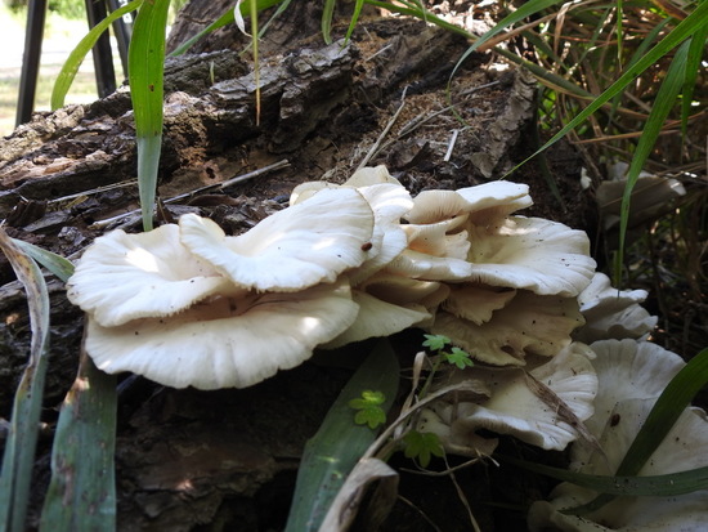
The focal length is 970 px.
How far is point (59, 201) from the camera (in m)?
0.470
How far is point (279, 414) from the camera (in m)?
0.368
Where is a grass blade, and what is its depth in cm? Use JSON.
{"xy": [650, 141], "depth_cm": 40.4}
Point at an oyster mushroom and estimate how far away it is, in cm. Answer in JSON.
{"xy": [225, 338], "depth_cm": 33.4}
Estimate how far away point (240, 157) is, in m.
0.540
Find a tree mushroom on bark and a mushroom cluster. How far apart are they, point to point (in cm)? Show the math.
Tree mushroom on bark: pixel (519, 403), depth ≈ 38.8 cm
Mushroom cluster: pixel (331, 282), depth ≈ 35.4 cm
Gap across the image ≈ 8.9 cm
Depth gap = 38.8 - 35.4 = 3.4 cm
Total distance = √(gap across the image² + depth gap²) = √(8.9² + 3.4²) = 9.5 cm
